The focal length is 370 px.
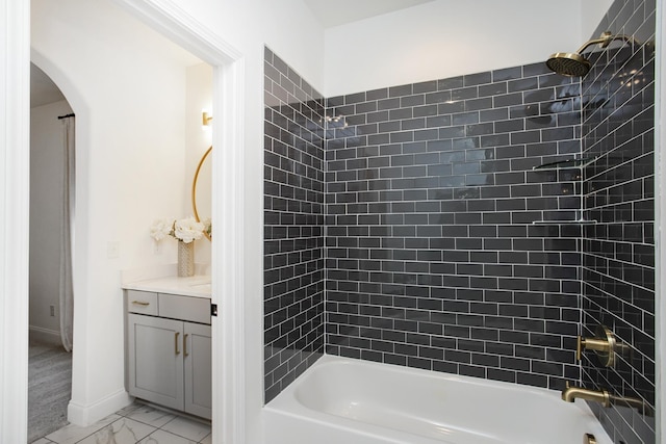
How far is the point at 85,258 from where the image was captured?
7.87 feet

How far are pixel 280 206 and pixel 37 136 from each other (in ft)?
13.0

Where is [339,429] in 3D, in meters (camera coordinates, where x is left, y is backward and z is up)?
(-0.03, -1.66, -0.94)

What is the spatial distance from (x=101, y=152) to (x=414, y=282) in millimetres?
2266

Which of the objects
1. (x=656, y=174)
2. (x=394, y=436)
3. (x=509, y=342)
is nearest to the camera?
(x=656, y=174)

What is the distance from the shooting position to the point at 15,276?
89cm

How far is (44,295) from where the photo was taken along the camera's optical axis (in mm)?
4230

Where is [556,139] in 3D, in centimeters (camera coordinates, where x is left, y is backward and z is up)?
(-119, -194, 44)

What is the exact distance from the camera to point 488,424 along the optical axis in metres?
2.02

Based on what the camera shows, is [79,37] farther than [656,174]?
Yes

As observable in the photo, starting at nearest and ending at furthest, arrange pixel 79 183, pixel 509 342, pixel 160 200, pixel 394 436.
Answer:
pixel 394 436 < pixel 509 342 < pixel 79 183 < pixel 160 200

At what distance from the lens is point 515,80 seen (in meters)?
2.03

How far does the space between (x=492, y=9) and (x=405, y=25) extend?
1.64ft

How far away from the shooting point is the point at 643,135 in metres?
1.13

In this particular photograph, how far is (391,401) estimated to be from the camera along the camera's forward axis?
7.32 ft

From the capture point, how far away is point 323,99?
2482mm

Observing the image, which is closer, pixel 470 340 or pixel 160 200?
pixel 470 340

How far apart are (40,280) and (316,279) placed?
150 inches

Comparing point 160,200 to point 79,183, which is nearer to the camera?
point 79,183

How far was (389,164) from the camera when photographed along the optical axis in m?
2.31

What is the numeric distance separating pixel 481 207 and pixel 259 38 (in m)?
1.49

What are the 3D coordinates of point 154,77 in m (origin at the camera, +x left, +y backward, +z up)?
(1.41, -2.88, 1.14)

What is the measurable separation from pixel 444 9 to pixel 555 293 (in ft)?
5.73
